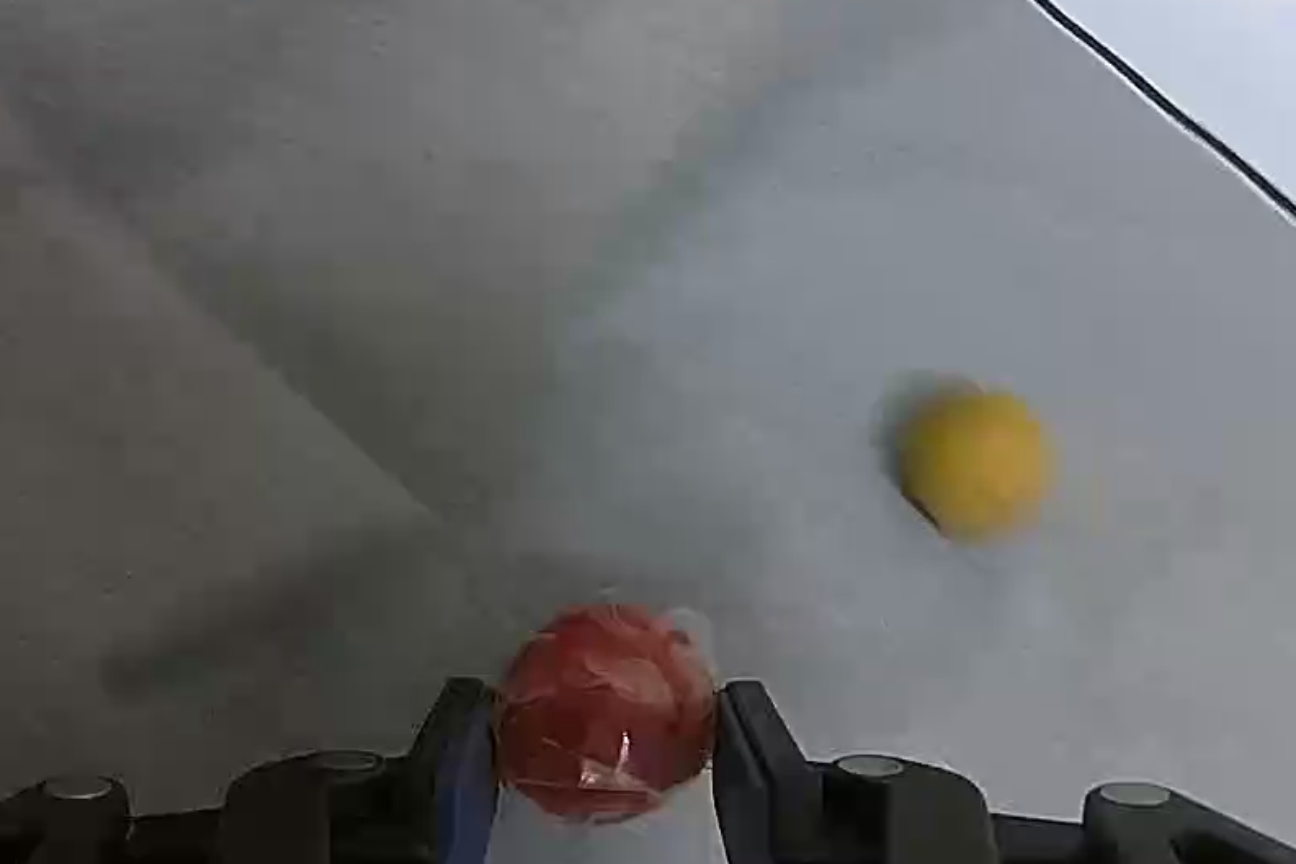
Jaw opening for the yellow ball fruit near (971, 461)?
A) 3.3cm
B) 8.1cm
C) 12.7cm
D) 5.2cm
-> A
Give the 3D distance separating the small red fruit near (608, 714) and the yellow ball fruit near (971, 461).
A) 10.9cm
B) 100.2cm
C) 22.8cm
D) 47.8cm
-> A
Along the viewing direction, how far away is the yellow ball fruit near (971, 461)?
A) 22.3cm
B) 14.5cm
C) 34.2cm
-> A
